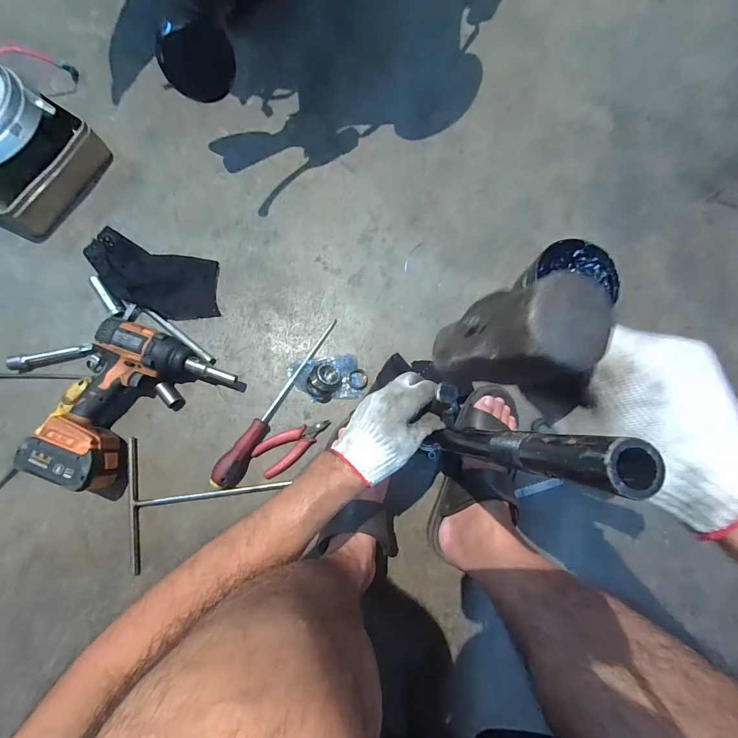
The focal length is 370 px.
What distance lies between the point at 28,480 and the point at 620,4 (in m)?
1.40

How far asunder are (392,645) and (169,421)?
463mm

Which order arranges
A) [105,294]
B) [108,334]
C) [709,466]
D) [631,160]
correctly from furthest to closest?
[631,160]
[105,294]
[108,334]
[709,466]

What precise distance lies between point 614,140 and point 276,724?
930 millimetres

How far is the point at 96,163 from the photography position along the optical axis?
2.148 feet

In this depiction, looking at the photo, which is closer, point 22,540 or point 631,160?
point 22,540

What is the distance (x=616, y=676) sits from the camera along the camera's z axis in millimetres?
220

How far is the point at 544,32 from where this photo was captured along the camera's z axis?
2.376 ft

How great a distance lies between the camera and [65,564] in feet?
1.77

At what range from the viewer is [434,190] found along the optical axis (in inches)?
25.93

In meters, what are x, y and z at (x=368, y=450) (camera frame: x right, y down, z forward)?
(-0.001, 0.084, 0.373)

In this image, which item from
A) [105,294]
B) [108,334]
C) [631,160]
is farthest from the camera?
[631,160]

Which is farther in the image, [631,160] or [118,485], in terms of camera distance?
[631,160]

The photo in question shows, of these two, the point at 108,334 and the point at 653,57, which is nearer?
the point at 108,334

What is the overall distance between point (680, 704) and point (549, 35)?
1.01 metres

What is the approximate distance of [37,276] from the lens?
62.2 cm

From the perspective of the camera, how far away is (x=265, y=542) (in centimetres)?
30.8

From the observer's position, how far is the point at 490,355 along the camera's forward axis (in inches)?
7.90

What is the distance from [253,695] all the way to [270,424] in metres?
0.47

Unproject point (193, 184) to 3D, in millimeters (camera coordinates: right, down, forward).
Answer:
(-315, -331, 655)

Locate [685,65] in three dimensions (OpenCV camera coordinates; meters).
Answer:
(0.629, -0.603, 0.726)

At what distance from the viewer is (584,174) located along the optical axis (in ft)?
2.19

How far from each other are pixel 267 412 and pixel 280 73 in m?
0.65
